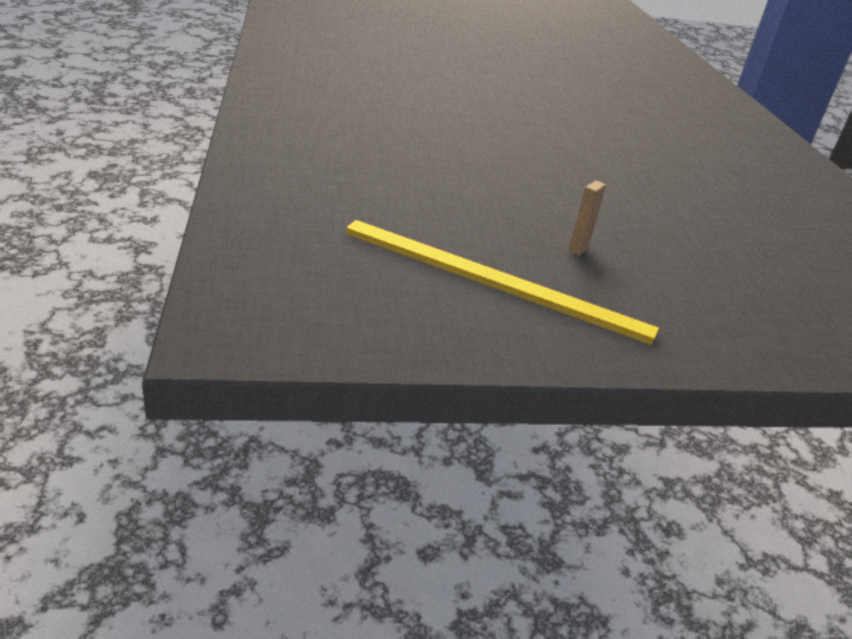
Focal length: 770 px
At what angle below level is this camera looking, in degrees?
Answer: 35 deg
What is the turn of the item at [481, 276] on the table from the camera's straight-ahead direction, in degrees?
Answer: 69 deg
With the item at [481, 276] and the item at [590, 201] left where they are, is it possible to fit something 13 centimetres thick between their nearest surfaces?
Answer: no
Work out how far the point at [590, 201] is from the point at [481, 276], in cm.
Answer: 10 centimetres
